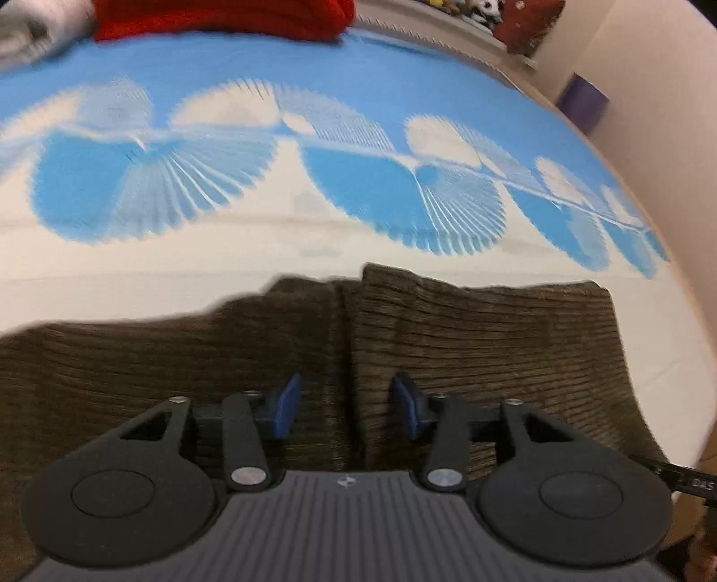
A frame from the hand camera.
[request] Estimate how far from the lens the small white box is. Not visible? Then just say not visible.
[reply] not visible
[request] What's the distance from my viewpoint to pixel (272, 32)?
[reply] It's roughly 22.1 inches from the lens.
